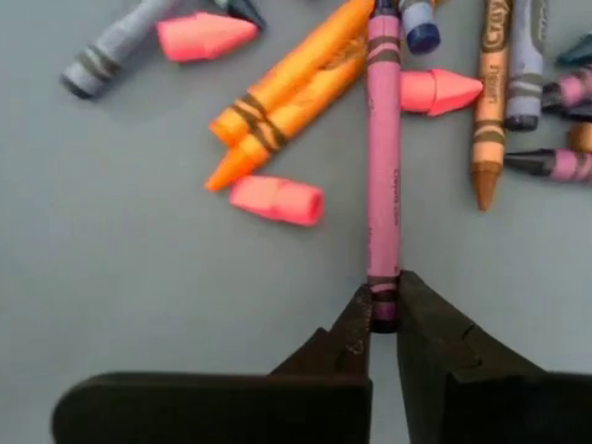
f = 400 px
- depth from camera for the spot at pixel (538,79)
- Close to 10.2 centimeters.
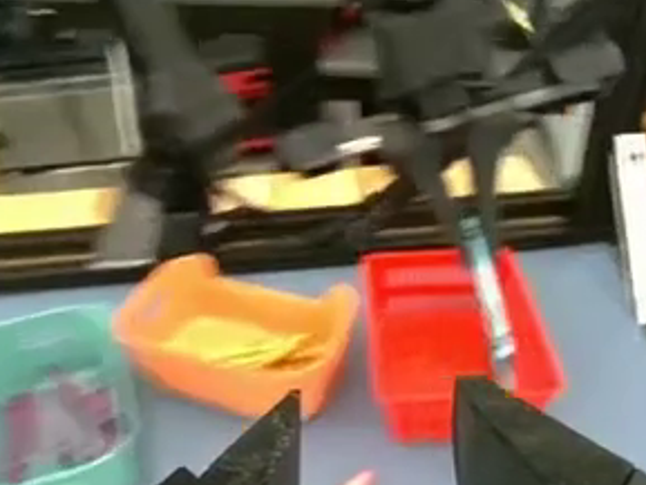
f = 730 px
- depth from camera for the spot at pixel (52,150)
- Close to 251.0 centimeters.
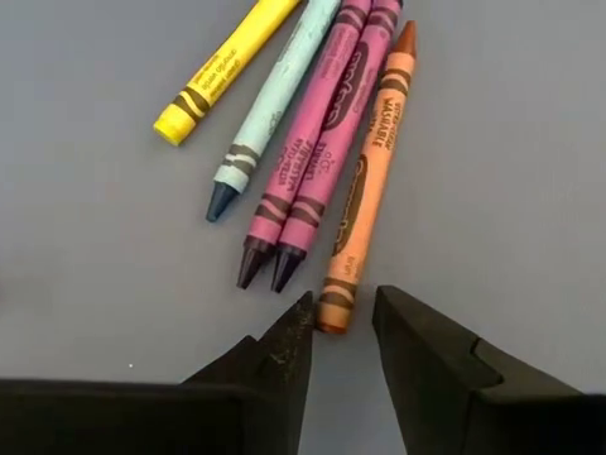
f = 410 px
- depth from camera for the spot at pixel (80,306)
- Close to 10.6 centimeters.
